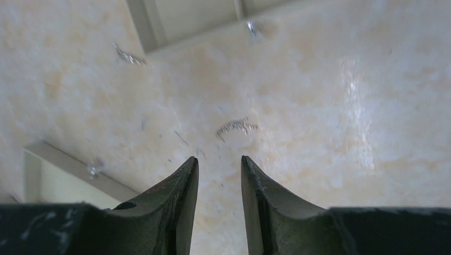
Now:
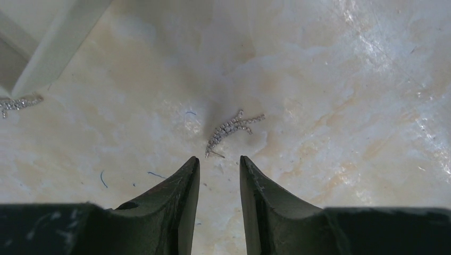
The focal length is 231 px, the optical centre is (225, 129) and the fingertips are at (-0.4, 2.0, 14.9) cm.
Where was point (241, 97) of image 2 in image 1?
[249, 111]
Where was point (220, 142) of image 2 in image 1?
[227, 131]
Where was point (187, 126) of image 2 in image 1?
[214, 114]
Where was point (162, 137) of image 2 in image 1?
[196, 114]
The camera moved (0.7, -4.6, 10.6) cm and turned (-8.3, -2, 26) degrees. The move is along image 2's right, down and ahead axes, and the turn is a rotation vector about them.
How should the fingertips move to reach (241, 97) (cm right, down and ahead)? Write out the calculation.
Match in image 1: (249, 111)
Lens distortion: small, but there's too little parallax to triangulate reliably
Depth ≈ 13.8 cm
Right of the camera = (x - centre x) · depth / focal length = (241 - 225) · 13.8 / 231 = 1.0 cm
Down from the camera = (y - centre y) · depth / focal length = (97 - 129) · 13.8 / 231 = -1.9 cm
From the fingertips = (right, down, depth) - fingertips = (1.0, -1.9, 13.8) - (-0.4, 2.0, 14.9) = (1.4, -3.9, -1.1) cm
Is that point where the fingertips would close? no
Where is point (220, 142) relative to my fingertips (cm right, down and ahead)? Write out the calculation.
Match in image 1: (227, 131)
Lens distortion: small
Without the rotation = (227, 131) rotated by (8.3, 2, -26) degrees = (228, 96)
Disparity in y = 96 - 142 = -46 px
Pixels from centre = 96 - 129 = -33 px
Depth = (focal length · move down - pixels from centre · move ahead) / disparity = (231 · (-4.6) - (-33) · 10.6) / (-46) = (-1062.6 - (-349.8)) / (-46) = -712.8 / (-46) = 15.5 cm
Right of the camera = (x - centre x) · depth / focal length = (220 - 225) · 15.5 / 231 = -0.3 cm
Down from the camera = (y - centre y) · depth / focal length = (142 - 129) · 15.5 / 231 = 0.9 cm
From the fingertips = (right, down, depth) - fingertips = (-0.3, 0.9, 15.5) - (-0.4, 2.0, 14.9) = (0.1, -1.1, 0.6) cm
Is that point where the fingertips would close? maybe
